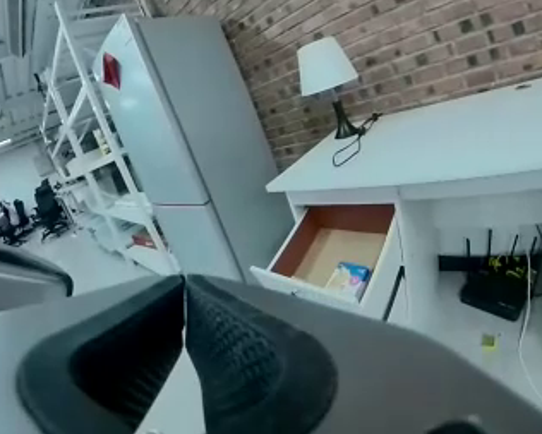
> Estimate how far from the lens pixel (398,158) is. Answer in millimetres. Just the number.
640
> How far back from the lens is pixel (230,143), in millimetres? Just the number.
1157
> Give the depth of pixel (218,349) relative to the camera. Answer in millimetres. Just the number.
89
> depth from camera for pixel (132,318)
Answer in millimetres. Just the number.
70
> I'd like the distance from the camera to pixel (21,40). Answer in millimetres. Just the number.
1398
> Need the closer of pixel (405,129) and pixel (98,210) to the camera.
pixel (405,129)
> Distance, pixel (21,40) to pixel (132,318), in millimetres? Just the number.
3284
